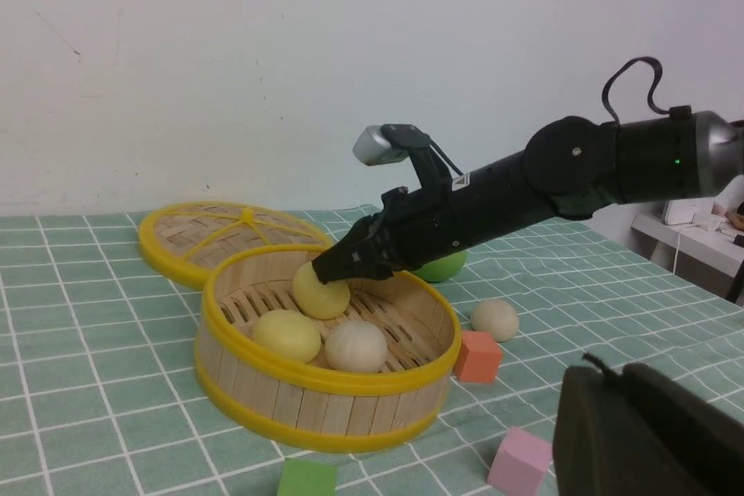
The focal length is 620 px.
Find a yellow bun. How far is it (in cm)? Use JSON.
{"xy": [324, 298], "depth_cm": 56.2}
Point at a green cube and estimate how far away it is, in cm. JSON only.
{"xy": [305, 472], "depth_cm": 38.3}
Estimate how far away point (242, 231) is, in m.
0.699
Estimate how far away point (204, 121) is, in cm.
75.7
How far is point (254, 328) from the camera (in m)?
0.485
